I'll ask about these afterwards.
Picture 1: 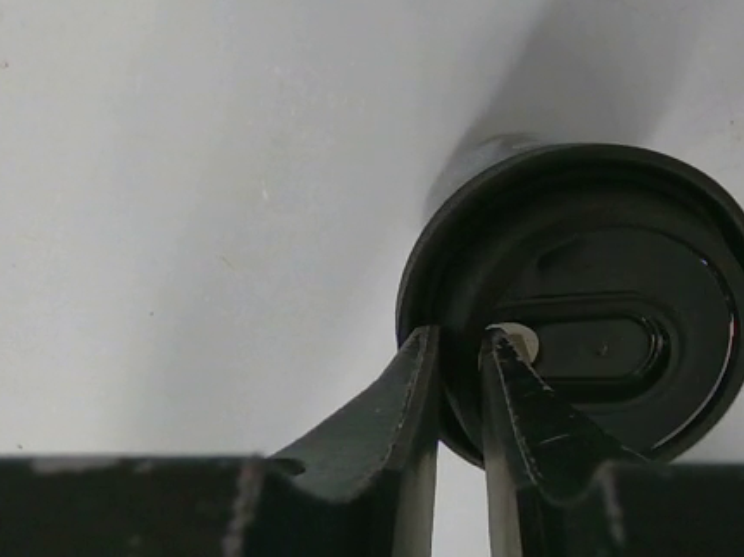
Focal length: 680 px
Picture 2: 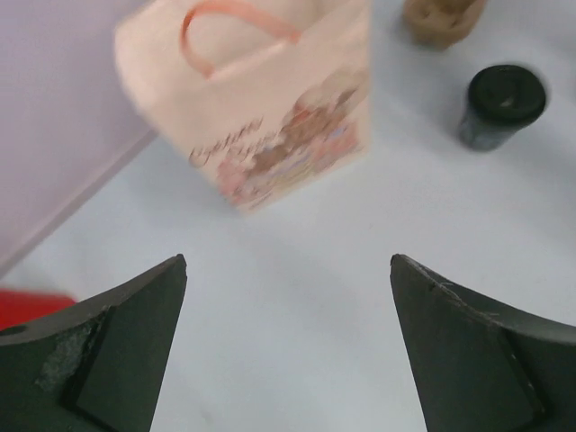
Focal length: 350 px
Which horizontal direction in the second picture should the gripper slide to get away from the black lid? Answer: left
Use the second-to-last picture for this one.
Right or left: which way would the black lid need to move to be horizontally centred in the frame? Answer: left
